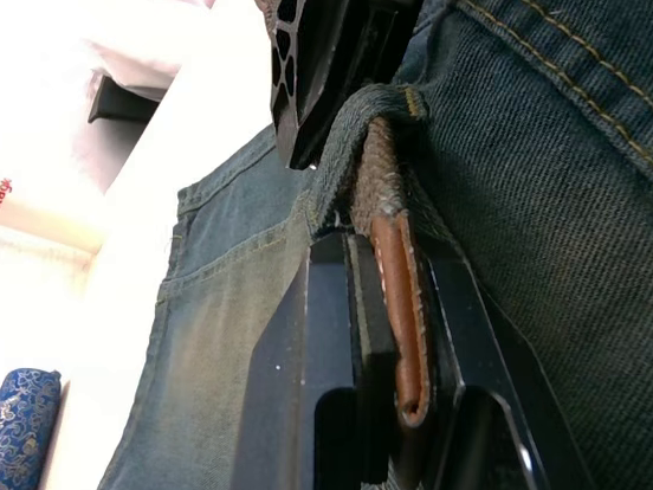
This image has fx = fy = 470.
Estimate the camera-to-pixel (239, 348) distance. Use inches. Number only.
8.5
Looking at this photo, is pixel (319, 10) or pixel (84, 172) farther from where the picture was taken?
pixel (84, 172)
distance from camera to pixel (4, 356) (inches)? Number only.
21.5
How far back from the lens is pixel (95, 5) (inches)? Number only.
26.6
